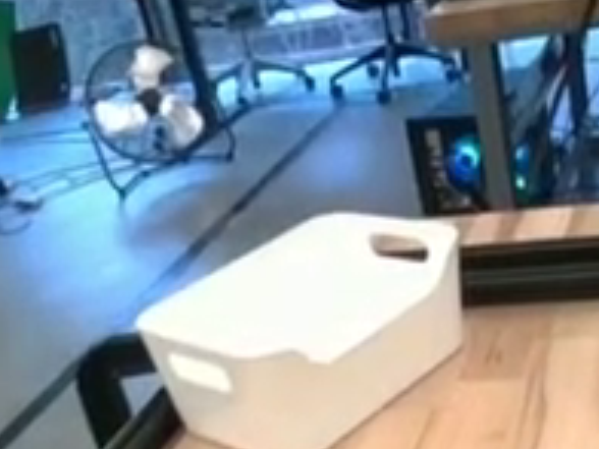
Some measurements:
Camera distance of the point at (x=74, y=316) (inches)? 129 in
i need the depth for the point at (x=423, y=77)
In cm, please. 510 cm
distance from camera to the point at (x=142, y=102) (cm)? 467 cm
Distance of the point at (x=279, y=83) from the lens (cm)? 543 cm
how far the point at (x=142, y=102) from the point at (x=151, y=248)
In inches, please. 46 in
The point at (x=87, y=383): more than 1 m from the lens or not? No
